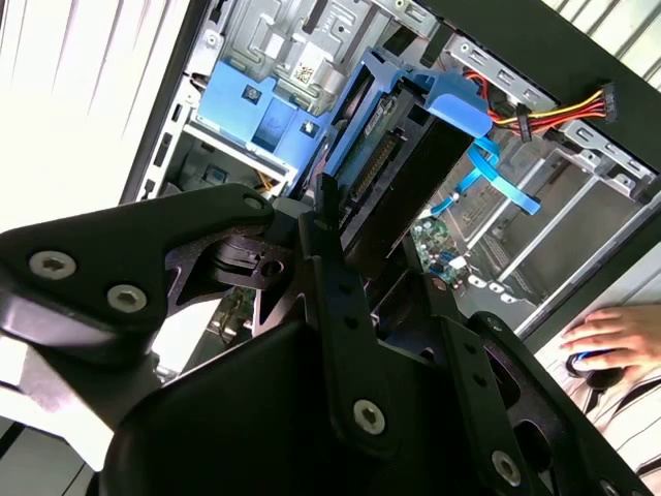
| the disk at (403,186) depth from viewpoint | 120mm |
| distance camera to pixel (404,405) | 78mm |
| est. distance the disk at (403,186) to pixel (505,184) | 181mm |
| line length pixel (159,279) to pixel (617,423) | 901mm |
